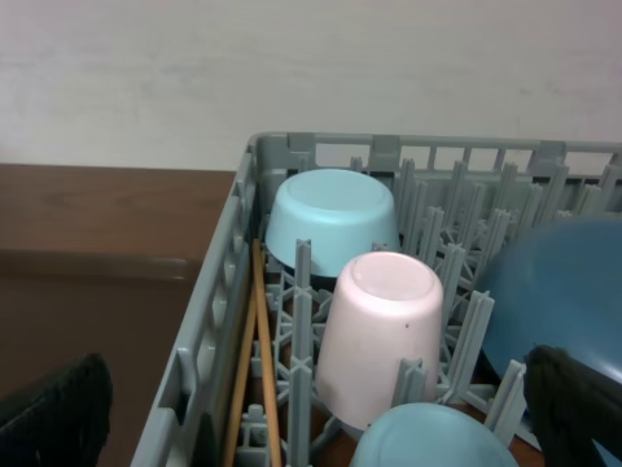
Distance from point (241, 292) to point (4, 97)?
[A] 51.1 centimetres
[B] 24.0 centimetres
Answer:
A
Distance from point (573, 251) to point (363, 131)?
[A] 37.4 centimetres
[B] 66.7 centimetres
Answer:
A
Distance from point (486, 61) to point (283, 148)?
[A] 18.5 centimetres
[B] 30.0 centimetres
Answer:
B
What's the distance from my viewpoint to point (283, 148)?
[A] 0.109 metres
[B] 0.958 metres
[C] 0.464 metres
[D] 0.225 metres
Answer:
C
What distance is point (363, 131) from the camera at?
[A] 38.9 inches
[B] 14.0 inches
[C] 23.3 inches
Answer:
C
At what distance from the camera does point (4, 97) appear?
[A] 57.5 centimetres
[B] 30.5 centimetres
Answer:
A
